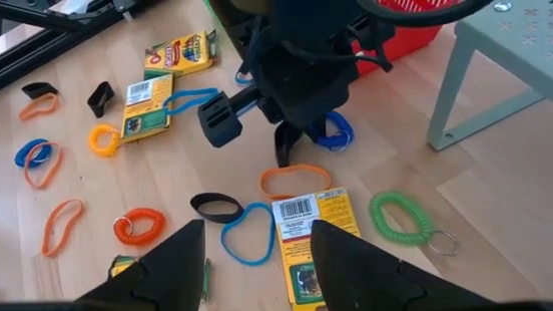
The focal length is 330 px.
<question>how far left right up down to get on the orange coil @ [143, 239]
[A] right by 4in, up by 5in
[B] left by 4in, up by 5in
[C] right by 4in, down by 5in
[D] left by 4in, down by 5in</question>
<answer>[D] left by 4in, down by 5in</answer>
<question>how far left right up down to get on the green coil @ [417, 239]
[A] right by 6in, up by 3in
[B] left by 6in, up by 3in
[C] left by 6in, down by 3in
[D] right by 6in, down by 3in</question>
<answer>[D] right by 6in, down by 3in</answer>
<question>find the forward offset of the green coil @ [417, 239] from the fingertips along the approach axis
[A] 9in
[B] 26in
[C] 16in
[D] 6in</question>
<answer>[D] 6in</answer>
